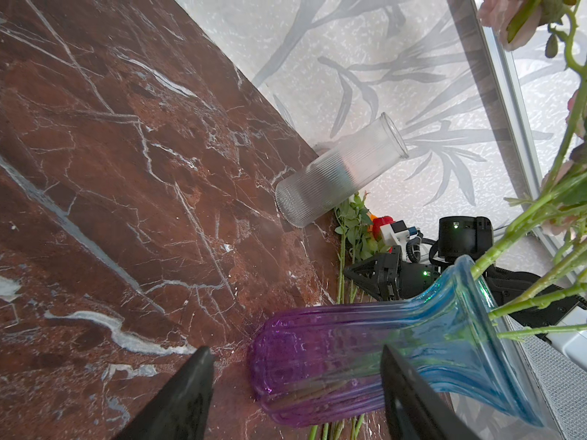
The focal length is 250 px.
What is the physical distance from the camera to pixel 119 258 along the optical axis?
0.704 feet

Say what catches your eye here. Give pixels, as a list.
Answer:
- clear ribbed glass cylinder (341,171)

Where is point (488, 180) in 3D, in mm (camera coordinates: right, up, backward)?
(543, 103, -683)

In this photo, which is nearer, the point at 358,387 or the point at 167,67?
the point at 358,387

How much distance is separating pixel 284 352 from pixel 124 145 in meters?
0.254

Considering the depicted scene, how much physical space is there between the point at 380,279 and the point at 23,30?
0.485 m

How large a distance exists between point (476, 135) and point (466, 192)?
0.592ft

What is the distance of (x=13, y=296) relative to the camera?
0.530ft

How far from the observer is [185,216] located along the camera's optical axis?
277 millimetres

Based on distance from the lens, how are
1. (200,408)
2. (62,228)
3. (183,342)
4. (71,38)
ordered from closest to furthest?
(200,408) < (62,228) < (183,342) < (71,38)

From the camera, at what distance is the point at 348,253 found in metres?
0.527

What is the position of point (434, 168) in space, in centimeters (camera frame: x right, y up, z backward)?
(38.7, 13.1, -67.2)

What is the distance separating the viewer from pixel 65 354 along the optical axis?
6.64 inches

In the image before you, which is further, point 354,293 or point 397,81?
point 397,81

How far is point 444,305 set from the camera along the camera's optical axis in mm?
160

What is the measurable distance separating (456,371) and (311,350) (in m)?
0.113

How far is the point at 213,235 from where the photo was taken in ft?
0.967

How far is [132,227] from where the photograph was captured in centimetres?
23.2
